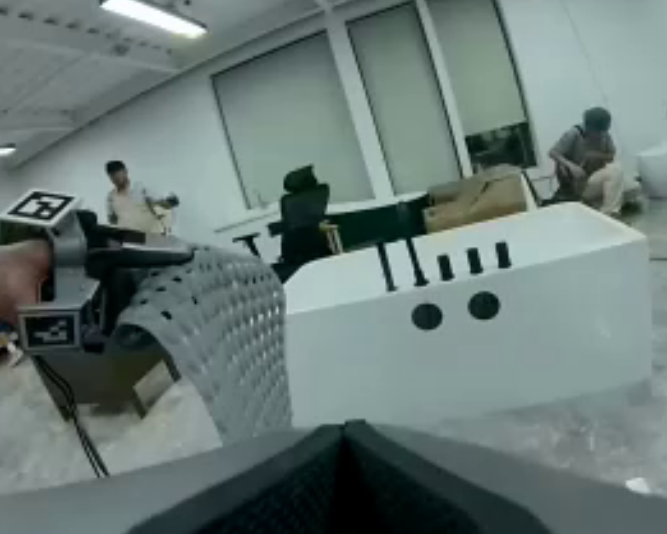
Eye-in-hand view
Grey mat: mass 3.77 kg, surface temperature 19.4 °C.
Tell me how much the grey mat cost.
I can't tell the mat's price from the photo.
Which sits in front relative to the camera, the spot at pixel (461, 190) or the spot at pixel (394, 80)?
The spot at pixel (461, 190).
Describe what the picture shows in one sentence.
A gripper holds a grey mat with holes in it beside a white bathtub, in a room with large windows and two people in the background.
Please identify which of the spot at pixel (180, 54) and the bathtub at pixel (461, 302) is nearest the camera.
The bathtub at pixel (461, 302).
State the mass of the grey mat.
3.77 kg
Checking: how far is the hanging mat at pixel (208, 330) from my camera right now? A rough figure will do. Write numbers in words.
Thirty-six centimetres.
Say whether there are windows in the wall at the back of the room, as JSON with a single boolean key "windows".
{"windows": true}
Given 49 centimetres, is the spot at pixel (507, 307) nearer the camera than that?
No.
